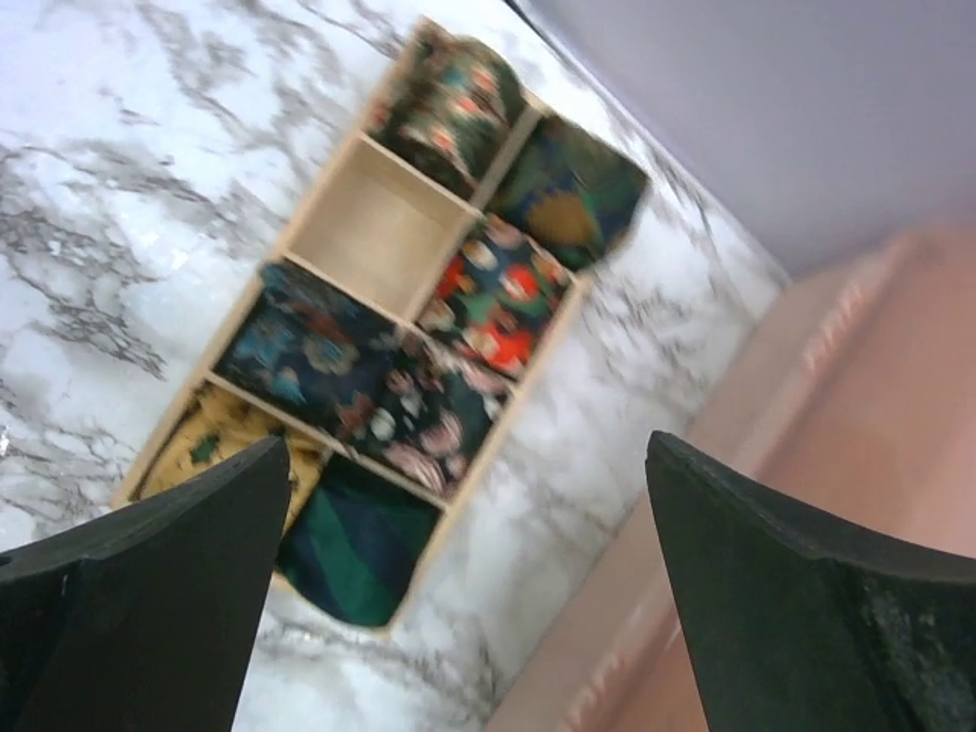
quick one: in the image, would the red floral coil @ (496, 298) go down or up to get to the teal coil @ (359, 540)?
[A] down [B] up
A
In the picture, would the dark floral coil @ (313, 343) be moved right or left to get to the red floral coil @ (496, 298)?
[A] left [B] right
B
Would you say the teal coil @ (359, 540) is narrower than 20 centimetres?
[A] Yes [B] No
A
